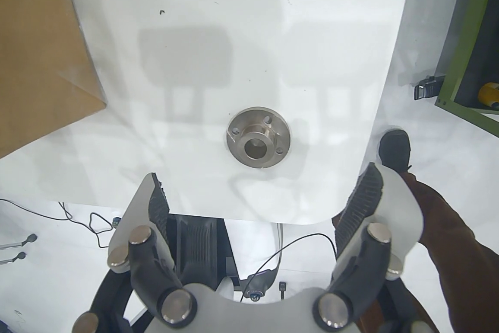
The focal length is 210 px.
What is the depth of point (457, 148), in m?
0.77
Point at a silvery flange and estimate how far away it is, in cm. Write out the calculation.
Pixel: (257, 143)
Endpoints: (226, 137), (290, 137)
Apparent size = 290 - 226 = 64 px
True size ~ 5.6 cm
Depth = focal length * true size / apparent size = 210 * 5.6 / 64 = 18.4 cm
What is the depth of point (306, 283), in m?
1.29
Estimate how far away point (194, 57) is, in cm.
15.7
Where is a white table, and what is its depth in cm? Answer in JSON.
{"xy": [250, 10], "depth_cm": 13.7}
